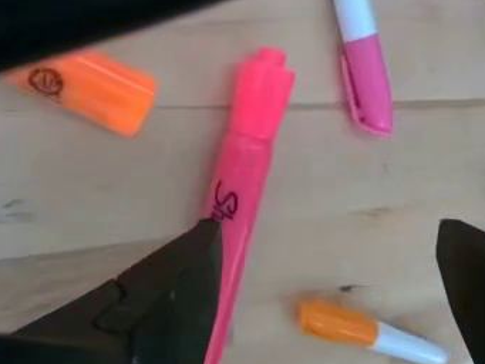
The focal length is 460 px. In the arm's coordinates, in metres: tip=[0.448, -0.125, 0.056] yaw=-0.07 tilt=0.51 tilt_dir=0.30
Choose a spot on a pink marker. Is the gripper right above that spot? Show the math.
Pink marker: at (236, 201)
Where the gripper would land: (259, 201)
Offset right in the image ≈ -0.007 m
Offset up in the image ≈ 0.001 m
Image right, in the arm's axes = (cos(yaw), sin(yaw)) = (cos(-0.07), sin(-0.07)) = (0.998, -0.070)
Image up, in the arm's axes = (-sin(yaw), cos(yaw)) = (0.070, 0.998)
Move = offset right × image right + offset up × image up = -0.007 × (0.998, -0.070) + 0.001 × (0.070, 0.998) = (-0.007, 0.001) m
New position = tip + move = (0.448, -0.125) + (-0.007, 0.001) = (0.441, -0.124) m
Length of the move = √((-0.007)² + 0.001²) = 0.007 m
Lined up (within 0.02 m)? 0.007 < 0.02, so yes
